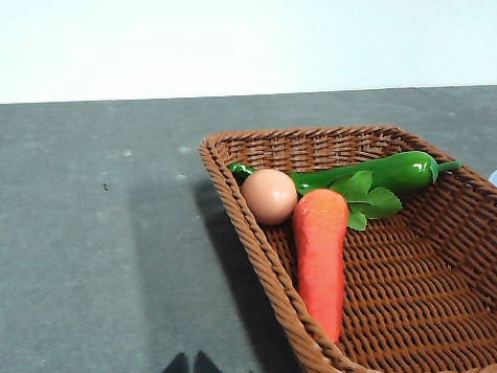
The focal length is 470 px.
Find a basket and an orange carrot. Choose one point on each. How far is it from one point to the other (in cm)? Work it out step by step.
Basket: pixel (425, 354), depth ~ 27.1 cm
Orange carrot: pixel (320, 213), depth ~ 33.0 cm
Offset in the image plane ~ 9.5 cm
Depth offset = 33.0 - 27.1 = 5.9 cm
Total distance = sqrt(offset in the image plane**2 + depth offset**2) = sqrt(9.5**2 + 5.9**2) = 11.2 cm
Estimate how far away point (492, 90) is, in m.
0.785
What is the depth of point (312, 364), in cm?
19.8
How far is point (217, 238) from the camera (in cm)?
39.2
